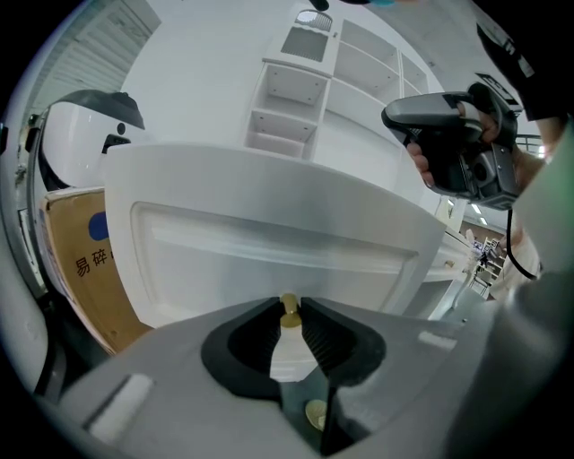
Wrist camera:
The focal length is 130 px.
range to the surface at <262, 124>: 49.2 centimeters
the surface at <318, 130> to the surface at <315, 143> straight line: 5.7 centimeters
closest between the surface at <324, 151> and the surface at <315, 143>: the surface at <315, 143>
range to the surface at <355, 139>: 66.9 centimeters
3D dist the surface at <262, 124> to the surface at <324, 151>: 36.4 centimeters
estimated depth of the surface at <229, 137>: 58.9 centimeters
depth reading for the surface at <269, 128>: 52.9 centimeters
